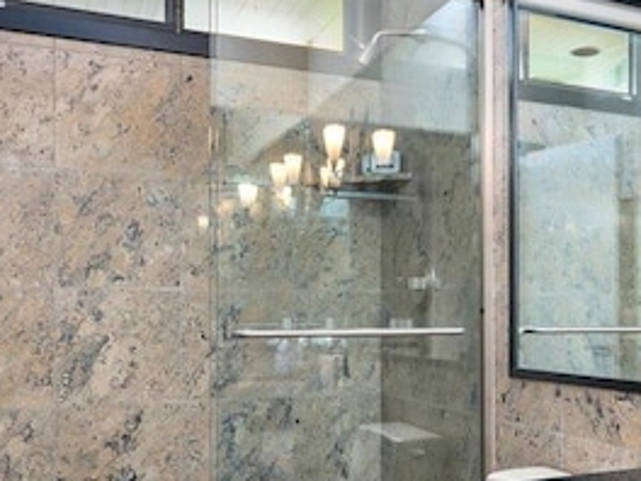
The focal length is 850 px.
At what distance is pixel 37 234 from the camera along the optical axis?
319 cm

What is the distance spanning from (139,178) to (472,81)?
132 centimetres

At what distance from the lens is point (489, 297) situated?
2.53 metres

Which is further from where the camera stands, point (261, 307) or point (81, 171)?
point (81, 171)

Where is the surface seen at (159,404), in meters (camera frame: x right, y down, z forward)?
(-0.57, 0.60, 3.24)

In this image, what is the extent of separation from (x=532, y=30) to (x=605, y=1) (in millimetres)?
335

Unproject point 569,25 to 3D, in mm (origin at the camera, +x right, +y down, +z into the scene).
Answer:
(677, -586, 2283)

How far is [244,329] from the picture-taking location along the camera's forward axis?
2484 mm

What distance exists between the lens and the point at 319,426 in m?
2.55

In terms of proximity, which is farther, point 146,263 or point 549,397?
point 146,263

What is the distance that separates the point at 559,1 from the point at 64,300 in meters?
1.97

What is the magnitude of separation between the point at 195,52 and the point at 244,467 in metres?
1.62

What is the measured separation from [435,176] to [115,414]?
148 cm

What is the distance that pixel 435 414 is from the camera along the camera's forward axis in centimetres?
260

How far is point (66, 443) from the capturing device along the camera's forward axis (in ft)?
10.3

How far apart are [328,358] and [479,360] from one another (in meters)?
0.46

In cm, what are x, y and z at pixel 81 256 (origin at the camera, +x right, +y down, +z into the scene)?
(-81, 7, 323)

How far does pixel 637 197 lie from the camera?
1994 millimetres

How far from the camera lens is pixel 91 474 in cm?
316

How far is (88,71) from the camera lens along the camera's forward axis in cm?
328

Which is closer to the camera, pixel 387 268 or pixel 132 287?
pixel 387 268
